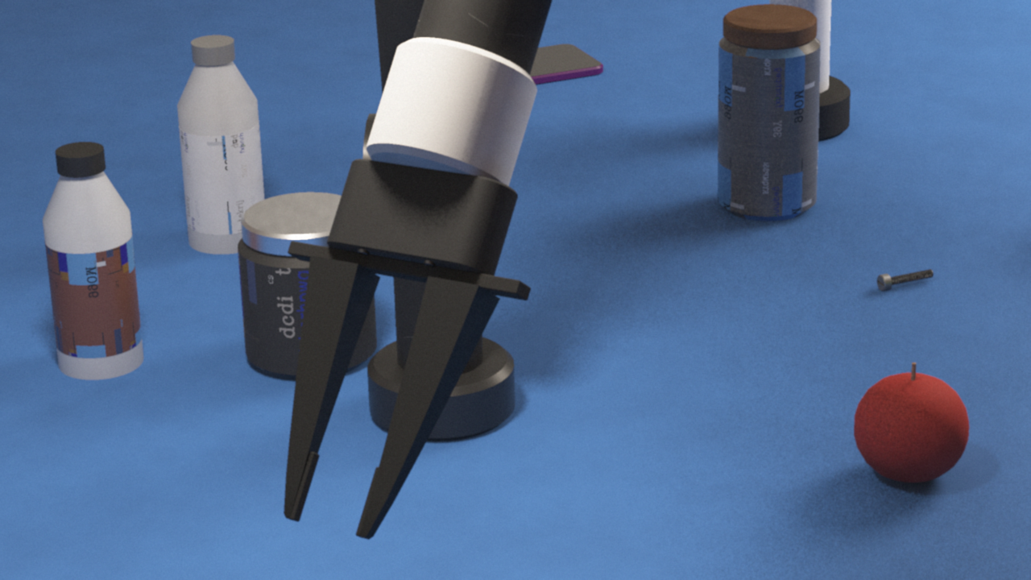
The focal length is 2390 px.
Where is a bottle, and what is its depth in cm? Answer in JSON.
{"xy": [218, 147], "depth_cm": 167.3}
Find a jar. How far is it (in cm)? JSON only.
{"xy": [768, 112], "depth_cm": 169.8}
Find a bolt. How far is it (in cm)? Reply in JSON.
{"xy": [889, 281], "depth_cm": 160.8}
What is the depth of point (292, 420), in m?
1.003
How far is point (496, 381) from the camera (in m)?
1.423
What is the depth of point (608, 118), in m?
1.955
